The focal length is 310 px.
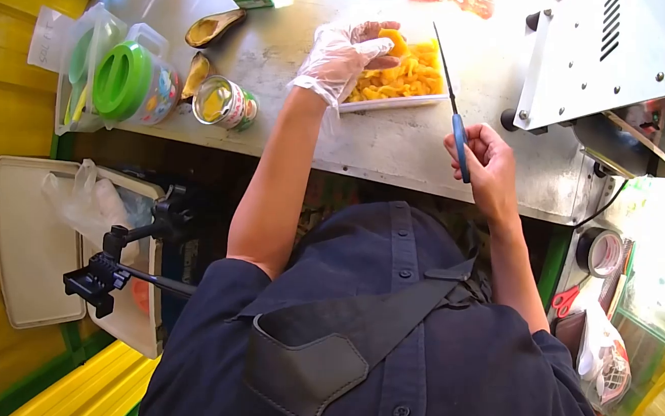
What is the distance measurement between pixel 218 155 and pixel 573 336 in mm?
1320

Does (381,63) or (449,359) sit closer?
(449,359)

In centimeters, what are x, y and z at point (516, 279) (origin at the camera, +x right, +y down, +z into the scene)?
(23.1, 9.6, 34.2)

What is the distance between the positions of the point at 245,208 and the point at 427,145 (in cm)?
30.2

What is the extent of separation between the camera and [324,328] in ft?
0.754

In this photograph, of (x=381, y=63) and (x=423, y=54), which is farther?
(x=423, y=54)

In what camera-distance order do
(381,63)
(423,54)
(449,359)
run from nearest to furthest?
(449,359) < (381,63) < (423,54)

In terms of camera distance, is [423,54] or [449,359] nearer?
[449,359]

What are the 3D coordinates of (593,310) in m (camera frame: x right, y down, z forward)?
(0.516, 0.221, 0.443)

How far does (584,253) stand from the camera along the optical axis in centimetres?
44.8

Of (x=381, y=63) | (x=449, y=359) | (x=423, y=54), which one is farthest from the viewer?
(x=423, y=54)

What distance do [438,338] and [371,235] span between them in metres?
0.172

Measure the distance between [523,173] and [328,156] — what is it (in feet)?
1.108

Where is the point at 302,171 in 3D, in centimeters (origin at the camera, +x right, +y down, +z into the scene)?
(-3.7, -4.4, 37.8)

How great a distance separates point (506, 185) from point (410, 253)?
0.467 feet

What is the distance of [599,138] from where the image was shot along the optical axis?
0.300 meters

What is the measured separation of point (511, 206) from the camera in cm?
33.9

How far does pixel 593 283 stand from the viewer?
455 millimetres

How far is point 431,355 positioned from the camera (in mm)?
203

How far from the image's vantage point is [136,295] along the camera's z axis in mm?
758

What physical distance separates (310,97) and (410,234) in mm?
203

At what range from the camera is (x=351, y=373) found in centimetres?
19.3

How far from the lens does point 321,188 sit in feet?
4.544
